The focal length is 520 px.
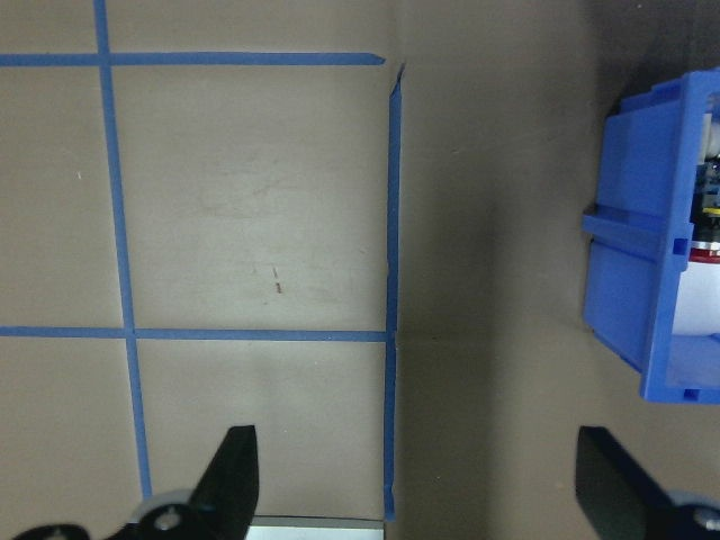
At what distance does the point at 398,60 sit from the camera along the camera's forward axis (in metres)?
0.424

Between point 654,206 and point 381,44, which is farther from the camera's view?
point 381,44

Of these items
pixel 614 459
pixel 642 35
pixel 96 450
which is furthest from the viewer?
pixel 96 450

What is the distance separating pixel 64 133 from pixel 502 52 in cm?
37.2

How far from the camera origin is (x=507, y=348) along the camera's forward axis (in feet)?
1.550

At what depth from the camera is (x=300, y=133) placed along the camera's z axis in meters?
0.438

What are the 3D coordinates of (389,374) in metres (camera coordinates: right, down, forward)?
(0.023, 0.096, 0.481)

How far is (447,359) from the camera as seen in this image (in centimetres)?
47.6

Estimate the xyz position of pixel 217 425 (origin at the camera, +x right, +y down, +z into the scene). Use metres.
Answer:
(-0.140, 0.148, 0.497)

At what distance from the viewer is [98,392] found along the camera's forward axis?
0.494 m

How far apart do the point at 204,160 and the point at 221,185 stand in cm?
2.5

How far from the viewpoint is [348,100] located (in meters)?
0.431

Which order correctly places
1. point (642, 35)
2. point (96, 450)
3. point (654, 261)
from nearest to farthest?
point (654, 261), point (642, 35), point (96, 450)

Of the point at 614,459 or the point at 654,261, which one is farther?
the point at 654,261

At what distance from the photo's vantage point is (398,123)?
1.423 feet

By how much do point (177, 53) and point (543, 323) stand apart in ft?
1.277

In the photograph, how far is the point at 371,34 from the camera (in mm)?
420

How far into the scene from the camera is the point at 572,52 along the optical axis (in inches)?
16.49

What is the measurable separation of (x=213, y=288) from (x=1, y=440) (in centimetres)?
26.9

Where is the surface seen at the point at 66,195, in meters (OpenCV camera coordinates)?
(-0.260, -0.066, 0.454)

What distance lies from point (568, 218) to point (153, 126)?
36.2 cm

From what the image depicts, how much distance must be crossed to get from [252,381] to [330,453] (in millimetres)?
102

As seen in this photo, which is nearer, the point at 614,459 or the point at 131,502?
the point at 614,459
